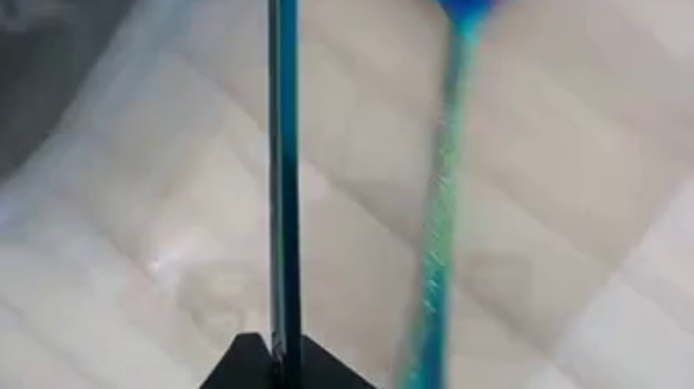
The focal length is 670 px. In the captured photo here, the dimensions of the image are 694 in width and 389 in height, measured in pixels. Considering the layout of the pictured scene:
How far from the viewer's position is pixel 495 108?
7.67 inches

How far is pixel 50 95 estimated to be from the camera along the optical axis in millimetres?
196

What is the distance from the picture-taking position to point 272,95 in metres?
0.196

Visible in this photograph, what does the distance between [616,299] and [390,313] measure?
2.32 inches

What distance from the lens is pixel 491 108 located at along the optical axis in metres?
0.195

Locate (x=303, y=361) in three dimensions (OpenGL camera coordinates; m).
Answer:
(-0.006, -0.023, -0.093)

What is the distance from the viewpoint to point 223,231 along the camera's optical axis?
0.637 ft

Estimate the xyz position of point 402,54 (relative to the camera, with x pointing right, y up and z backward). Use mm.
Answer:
(14, 39, -196)

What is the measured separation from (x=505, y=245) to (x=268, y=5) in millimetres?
95

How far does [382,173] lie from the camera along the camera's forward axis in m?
0.194

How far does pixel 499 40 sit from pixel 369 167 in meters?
0.048

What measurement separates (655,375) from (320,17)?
0.435ft

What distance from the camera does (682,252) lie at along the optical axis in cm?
19.2

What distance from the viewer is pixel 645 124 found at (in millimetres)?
194

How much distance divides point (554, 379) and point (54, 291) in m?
0.147

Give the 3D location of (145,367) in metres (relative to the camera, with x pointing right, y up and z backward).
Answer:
(-0.061, -0.052, -0.192)

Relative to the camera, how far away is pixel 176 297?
0.193 meters

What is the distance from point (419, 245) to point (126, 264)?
86mm
